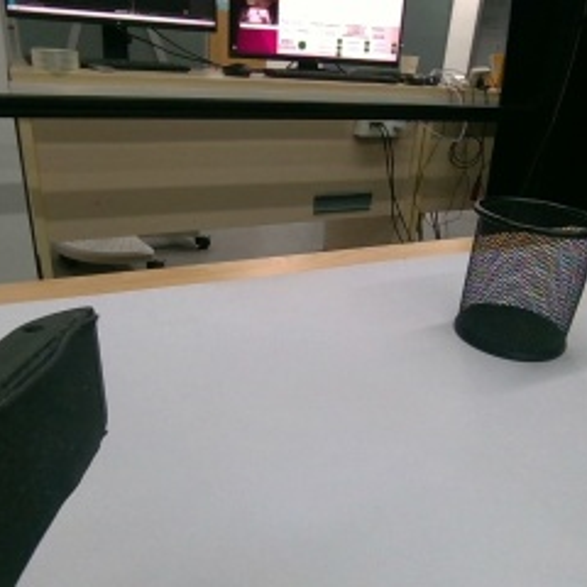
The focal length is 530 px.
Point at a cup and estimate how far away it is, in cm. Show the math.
Pixel: (534, 245)
Endpoints: (469, 270), (582, 289)
Apparent size = √((582 − 469)² + (289 − 270)²) = 115 px
Real size ≈ 7.7 cm
Distance = focal length × real size ÷ apparent size = 530 × 7.7 ÷ 115 = 35.5 cm
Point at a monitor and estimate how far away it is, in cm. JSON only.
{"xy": [314, 33], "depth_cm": 178.1}
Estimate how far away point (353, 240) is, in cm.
215.6
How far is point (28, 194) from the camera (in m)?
1.316
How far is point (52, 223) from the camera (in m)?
1.389
